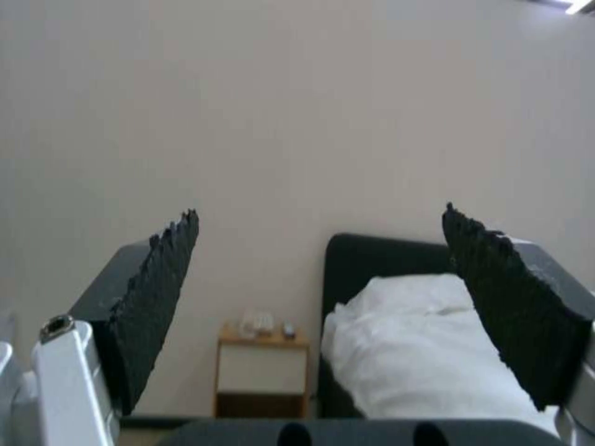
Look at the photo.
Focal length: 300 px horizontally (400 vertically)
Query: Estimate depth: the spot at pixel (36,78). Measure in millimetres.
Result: 1528 millimetres
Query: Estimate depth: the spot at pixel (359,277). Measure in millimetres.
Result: 1660 millimetres
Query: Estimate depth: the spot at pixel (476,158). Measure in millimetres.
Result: 1854 millimetres
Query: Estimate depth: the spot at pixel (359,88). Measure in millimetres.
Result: 1744 millimetres
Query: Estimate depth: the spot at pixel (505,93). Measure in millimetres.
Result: 1860 millimetres
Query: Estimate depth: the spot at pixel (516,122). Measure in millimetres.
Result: 1880 millimetres
